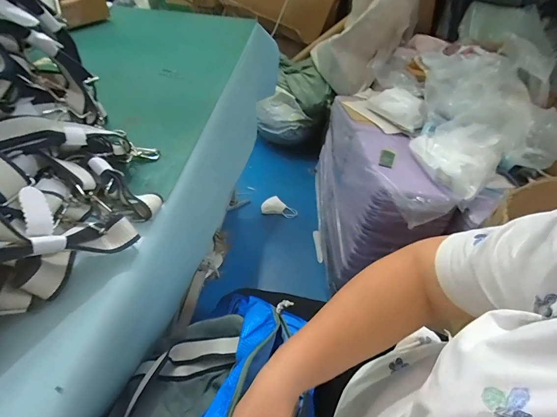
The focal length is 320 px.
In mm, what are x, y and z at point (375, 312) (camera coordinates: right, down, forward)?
(106, 114, 349)

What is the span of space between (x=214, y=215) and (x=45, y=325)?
32.76 inches

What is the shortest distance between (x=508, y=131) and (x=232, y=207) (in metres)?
1.065

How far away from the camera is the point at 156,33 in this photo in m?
0.809

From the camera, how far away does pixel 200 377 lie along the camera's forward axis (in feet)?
1.540

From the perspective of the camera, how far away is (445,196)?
88.4cm

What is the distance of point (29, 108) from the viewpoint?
41.7cm

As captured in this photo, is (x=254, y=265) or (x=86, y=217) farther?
(x=254, y=265)

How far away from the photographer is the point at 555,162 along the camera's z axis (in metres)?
0.836

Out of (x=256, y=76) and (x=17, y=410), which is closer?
(x=17, y=410)

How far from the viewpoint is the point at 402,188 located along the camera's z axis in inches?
34.46

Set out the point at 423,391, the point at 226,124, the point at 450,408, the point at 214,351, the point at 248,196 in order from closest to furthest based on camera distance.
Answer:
the point at 450,408 → the point at 423,391 → the point at 214,351 → the point at 226,124 → the point at 248,196

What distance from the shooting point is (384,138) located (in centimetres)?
112.0

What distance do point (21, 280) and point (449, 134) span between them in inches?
40.76

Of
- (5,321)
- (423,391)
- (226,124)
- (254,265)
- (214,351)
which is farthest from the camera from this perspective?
(254,265)

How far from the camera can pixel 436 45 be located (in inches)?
54.36

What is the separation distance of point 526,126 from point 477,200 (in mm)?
218

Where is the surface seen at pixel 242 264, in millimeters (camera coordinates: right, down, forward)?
(-139, 220, 1243)

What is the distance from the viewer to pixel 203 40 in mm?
926

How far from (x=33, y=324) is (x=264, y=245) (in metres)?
1.018

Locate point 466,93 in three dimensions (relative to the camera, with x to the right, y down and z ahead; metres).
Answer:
(0.573, -0.349, 0.969)

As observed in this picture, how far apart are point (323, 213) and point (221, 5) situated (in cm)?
113.0

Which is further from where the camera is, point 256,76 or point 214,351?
point 256,76
